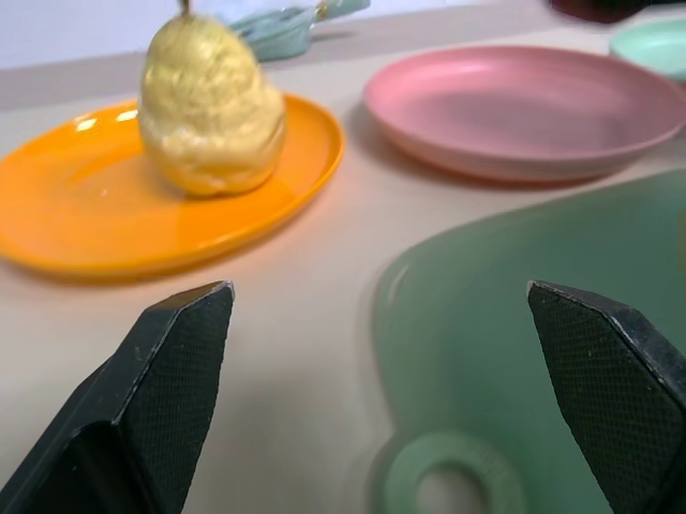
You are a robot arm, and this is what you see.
In this image, is pixel 235,79 over 0.25m away from the camera? Return JSON.
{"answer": false}

Find the distance between the round orange-yellow plate seen at 65,230 and the camera. Use m. Return JSON.
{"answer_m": 0.207}

Hey, which is nearer the camera, pixel 268,40 or pixel 613,393? Return JSON.
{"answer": "pixel 613,393"}

How far from the round orange-yellow plate seen at 65,230 is pixel 330,426 in m? Return JSON.
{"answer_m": 0.169}

how far away is pixel 613,393 from pixel 235,79
Use m. Return JSON.
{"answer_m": 0.182}

Give me the range from the camera to pixel 394,280. Use m. Return JSON.
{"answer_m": 0.168}

How far into the scene is pixel 258,490, counting from the camera in m? Return JSON.
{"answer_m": 0.110}

